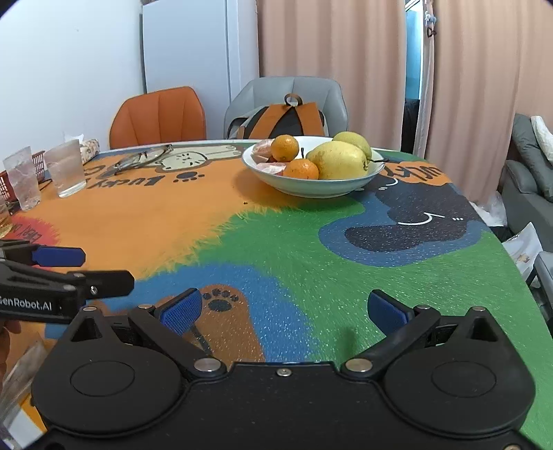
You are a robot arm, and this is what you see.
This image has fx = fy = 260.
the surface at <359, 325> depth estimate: 0.167 m
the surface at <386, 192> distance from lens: 0.343 m
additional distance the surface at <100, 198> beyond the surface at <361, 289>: 0.158 m
